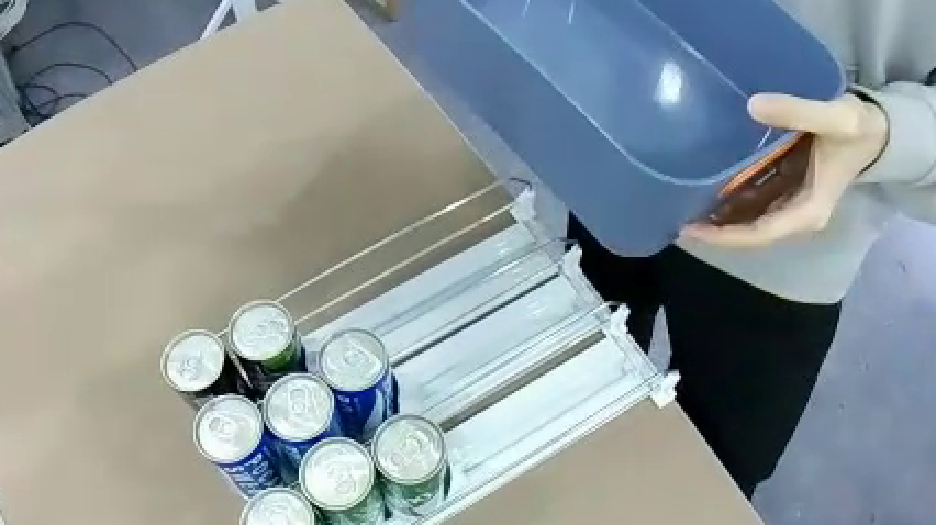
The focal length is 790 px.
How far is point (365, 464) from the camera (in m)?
0.541
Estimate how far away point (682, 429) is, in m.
0.677
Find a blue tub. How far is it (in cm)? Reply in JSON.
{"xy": [596, 34], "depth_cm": 53.9}
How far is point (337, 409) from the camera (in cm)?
59.2
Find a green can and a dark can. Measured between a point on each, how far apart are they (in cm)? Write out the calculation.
Green can: pixel (337, 479), depth ≈ 53.8 cm
Dark can: pixel (357, 370), depth ≈ 57.0 cm
Offset in the image plane ≈ 7.6 cm
Depth offset = 57.0 - 53.8 = 3.2 cm
Total distance = √(offset in the image plane² + depth offset²) = √(7.6² + 3.2²) = 8.2 cm
